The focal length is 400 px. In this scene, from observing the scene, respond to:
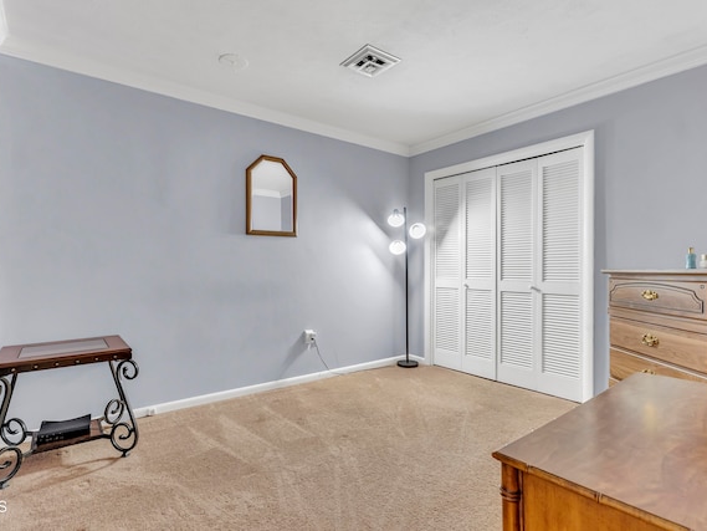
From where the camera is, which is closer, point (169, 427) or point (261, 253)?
point (169, 427)

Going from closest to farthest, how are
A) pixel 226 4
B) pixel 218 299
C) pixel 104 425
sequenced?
pixel 226 4 < pixel 104 425 < pixel 218 299

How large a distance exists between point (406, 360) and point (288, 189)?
2242 millimetres

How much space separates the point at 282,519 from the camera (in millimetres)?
1705

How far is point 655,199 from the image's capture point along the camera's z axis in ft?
9.21

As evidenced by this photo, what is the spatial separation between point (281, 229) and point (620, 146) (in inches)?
107

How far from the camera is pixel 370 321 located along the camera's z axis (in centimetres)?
422

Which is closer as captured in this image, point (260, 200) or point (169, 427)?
point (169, 427)

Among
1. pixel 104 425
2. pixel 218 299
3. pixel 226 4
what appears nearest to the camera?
pixel 226 4

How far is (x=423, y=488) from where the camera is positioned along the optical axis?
195 centimetres

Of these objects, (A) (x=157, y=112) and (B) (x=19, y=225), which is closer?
(B) (x=19, y=225)

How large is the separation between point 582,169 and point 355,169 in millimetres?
2011

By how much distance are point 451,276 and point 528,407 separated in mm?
1472

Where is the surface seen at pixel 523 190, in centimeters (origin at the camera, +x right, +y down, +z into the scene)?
(149, -66, 355)

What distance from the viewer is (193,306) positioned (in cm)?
302

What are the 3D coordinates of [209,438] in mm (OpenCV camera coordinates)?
(-914, 1091, 2473)

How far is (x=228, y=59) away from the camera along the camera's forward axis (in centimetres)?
259

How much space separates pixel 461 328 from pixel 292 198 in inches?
83.4

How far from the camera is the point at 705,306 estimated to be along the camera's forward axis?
185cm

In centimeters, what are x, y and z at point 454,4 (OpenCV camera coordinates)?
(53, -138, 213)

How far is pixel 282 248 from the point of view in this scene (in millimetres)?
3541

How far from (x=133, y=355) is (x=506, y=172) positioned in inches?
135

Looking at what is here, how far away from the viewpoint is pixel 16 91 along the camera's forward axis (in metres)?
2.36
